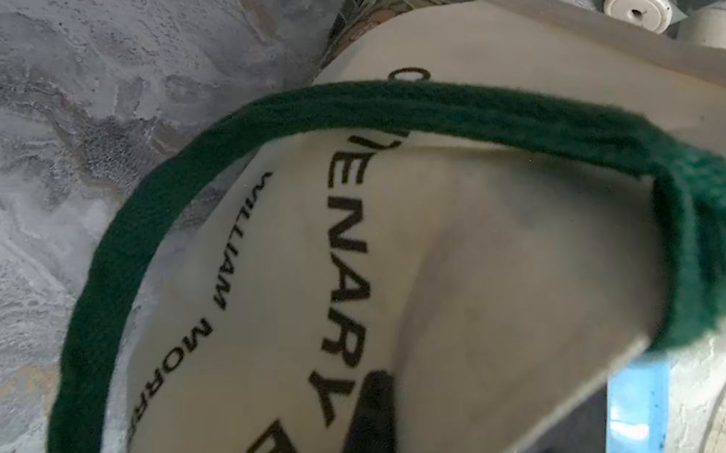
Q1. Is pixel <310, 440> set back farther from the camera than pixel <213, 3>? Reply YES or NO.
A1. NO

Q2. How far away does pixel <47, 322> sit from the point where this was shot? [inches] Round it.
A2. 10 in

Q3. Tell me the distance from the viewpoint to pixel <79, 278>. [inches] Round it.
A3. 10 in

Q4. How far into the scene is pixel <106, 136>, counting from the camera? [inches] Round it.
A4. 10 in

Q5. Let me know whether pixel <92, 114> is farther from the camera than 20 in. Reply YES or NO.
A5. NO

